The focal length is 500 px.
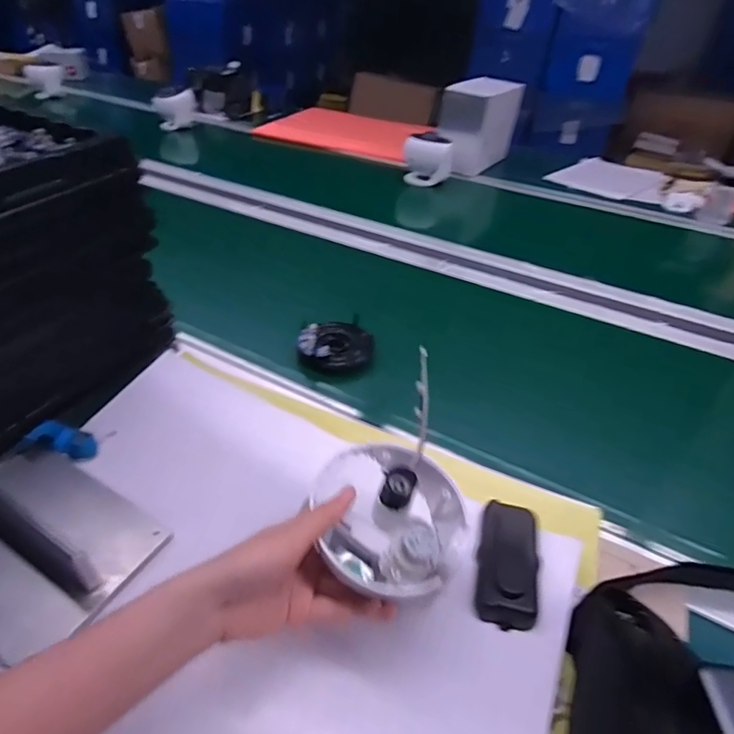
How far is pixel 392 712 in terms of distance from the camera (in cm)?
36.9

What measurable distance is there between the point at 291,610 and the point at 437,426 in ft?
2.188

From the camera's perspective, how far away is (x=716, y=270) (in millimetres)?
1334

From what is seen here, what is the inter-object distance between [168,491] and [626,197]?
4.101 feet

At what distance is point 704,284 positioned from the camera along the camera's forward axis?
1375 mm

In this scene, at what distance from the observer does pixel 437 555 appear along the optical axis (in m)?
0.351

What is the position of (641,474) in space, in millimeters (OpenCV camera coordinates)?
(447, 174, 850)

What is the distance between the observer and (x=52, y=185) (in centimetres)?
42.4

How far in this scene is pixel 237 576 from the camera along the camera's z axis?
32.3 cm

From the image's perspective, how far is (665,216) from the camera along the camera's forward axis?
121.2 centimetres

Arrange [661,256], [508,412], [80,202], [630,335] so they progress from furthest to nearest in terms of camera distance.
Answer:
[661,256], [508,412], [630,335], [80,202]

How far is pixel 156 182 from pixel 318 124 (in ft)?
4.009

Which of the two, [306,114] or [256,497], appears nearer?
[256,497]

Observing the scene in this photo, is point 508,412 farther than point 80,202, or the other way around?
point 508,412

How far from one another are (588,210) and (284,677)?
126.9 centimetres

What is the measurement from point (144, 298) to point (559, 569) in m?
0.515

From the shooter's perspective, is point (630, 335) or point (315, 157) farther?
point (315, 157)

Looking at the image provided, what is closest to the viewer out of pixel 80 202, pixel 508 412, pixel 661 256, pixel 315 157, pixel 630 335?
pixel 80 202

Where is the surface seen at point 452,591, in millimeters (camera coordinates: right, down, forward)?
(71, 187, 431)

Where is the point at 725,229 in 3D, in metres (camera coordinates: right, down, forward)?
(0.796, -0.309, 1.146)

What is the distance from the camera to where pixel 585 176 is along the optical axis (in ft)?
4.330

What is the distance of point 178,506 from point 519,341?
0.650m

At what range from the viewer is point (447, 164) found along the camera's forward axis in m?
1.218
